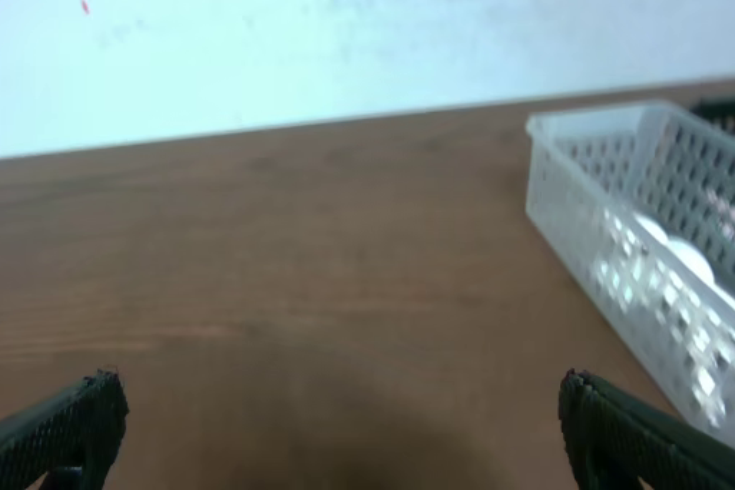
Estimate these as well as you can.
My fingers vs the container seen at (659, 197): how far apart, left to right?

10.9 in right.

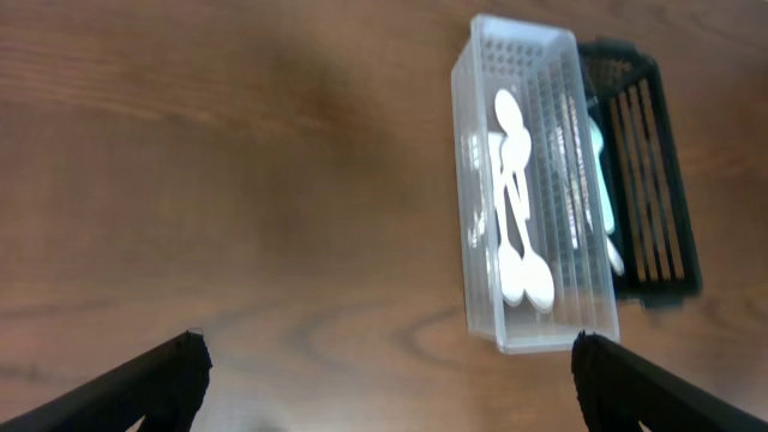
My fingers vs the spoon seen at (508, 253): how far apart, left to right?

5.5 in right.

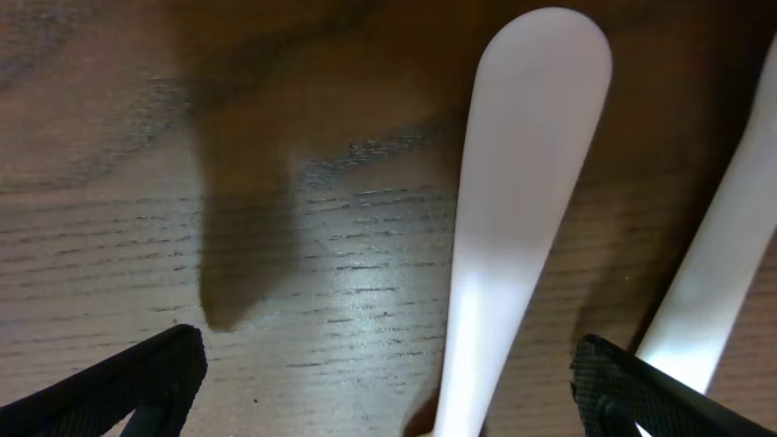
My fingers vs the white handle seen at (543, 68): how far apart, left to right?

1.1 in right.

